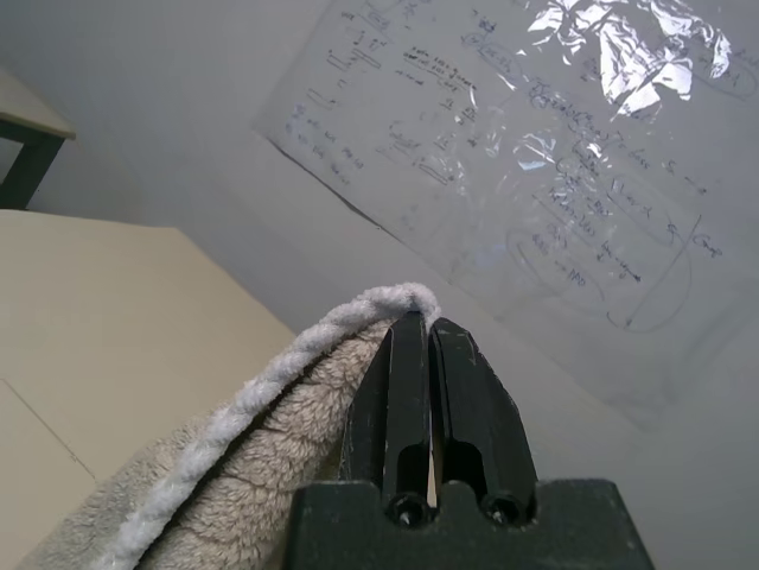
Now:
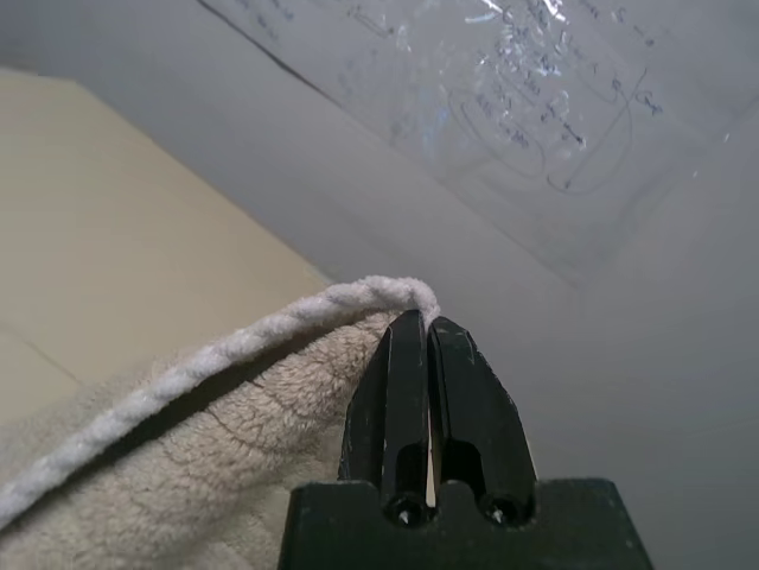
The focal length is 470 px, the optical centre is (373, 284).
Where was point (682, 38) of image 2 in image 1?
[734, 187]
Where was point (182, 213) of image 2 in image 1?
[256, 348]
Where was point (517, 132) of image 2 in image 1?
[573, 270]
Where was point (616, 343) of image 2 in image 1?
[695, 492]
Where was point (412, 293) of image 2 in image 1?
moved
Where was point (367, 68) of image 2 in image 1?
[428, 210]
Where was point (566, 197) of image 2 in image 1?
[627, 334]
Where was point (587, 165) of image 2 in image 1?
[648, 303]
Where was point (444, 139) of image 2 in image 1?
[501, 275]
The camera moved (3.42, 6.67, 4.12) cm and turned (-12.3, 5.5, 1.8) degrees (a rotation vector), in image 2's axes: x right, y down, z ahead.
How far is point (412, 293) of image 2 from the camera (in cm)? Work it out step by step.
Same point in image 1: it moved, so can't triangulate
Estimated depth ≈ 13.4 cm
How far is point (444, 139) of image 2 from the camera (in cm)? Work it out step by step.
Same point in image 1: (501, 275)
Lens distortion: small
Corrected for the turn = (501, 275) rotated by (12.3, -5.5, -1.8) degrees = (454, 170)
Parallax in y = 170 - 139 = 31 px
Pixels from centre = 170 - 284 = -114 px
Depth = (focal length · move down - pixels from centre · move ahead) / parallax = (470 · 6.67 - (-114) · 4.12) / 31 = (3134.9 - (-469.68)) / 31 = 3604.58 / 31 = 116.3 cm
